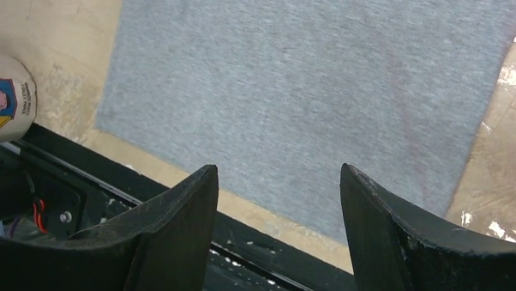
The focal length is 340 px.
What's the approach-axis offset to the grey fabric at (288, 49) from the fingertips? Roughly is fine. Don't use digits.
Seventeen centimetres.
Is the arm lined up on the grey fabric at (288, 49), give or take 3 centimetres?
No.
